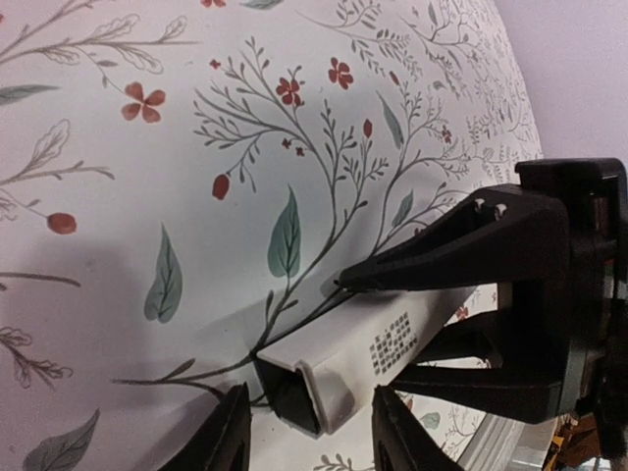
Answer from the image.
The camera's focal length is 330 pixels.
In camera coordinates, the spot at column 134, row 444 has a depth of 7.4 cm.
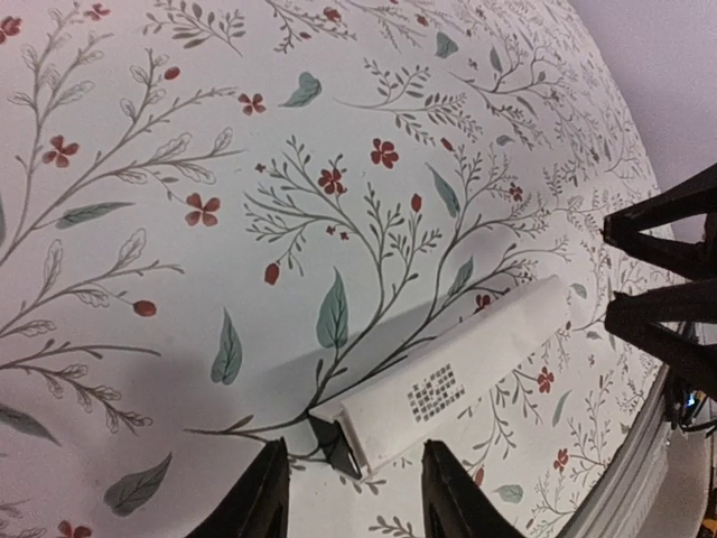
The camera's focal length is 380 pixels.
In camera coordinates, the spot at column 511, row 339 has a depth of 16.4 cm.
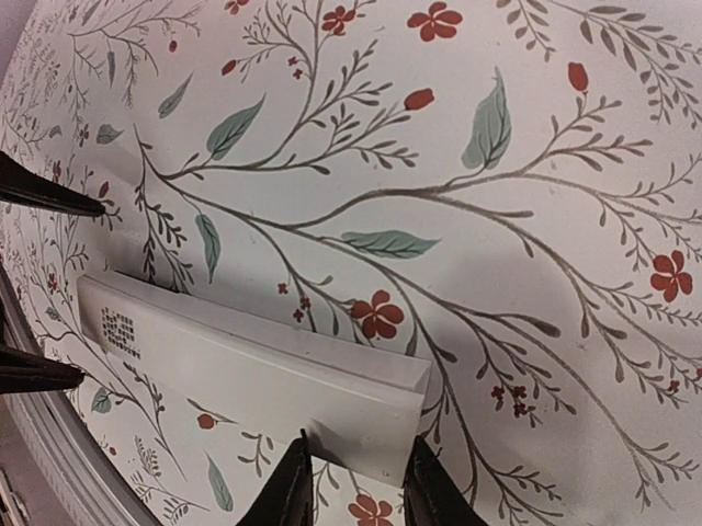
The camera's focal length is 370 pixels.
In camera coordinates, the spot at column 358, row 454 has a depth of 8.5 cm.
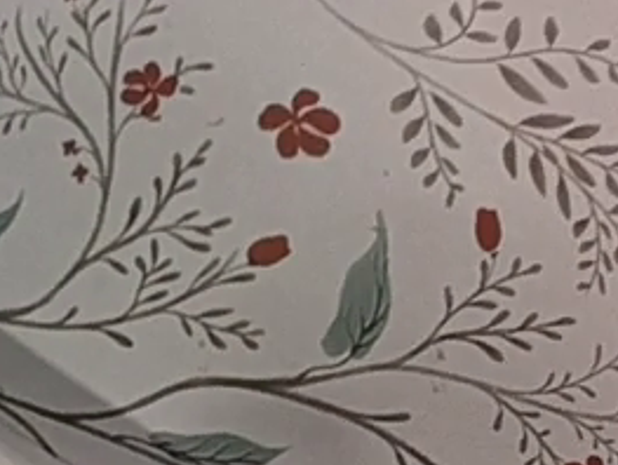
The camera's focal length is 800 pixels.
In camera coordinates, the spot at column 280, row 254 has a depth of 17.5 cm.
